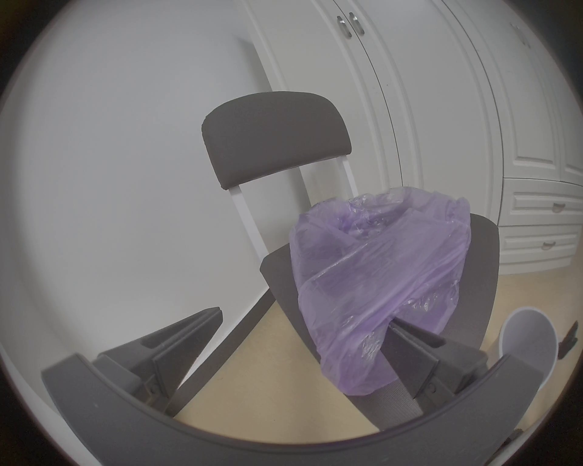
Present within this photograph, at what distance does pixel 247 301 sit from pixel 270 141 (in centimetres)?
65.0

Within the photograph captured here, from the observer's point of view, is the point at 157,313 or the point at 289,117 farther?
the point at 157,313

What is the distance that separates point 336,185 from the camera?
61.5cm

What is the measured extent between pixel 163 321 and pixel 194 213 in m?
0.383

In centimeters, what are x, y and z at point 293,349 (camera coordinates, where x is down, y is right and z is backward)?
(45.0, 0.8, -52.5)

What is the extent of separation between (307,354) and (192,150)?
0.857m

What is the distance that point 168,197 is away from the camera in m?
0.422

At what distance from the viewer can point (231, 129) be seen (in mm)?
270

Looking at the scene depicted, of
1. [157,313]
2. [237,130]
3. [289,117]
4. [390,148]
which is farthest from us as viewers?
[390,148]

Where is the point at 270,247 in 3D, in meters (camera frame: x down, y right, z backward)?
(0.071, -0.106, -0.786)

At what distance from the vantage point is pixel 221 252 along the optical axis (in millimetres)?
585

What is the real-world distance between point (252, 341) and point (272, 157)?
72.0cm

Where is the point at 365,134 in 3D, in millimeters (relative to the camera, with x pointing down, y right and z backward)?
(-341, 256, -457)

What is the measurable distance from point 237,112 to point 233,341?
2.625 feet

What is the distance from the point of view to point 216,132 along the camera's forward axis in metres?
0.260

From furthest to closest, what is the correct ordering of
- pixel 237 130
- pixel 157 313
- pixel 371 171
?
pixel 371 171 > pixel 157 313 > pixel 237 130

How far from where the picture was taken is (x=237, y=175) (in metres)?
0.294

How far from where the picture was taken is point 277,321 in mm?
683

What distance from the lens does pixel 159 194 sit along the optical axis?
1.305 ft

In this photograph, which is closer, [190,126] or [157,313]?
[157,313]

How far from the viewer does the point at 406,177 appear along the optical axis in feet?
1.488

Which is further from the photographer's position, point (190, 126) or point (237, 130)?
point (190, 126)

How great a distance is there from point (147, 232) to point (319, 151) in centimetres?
54.4
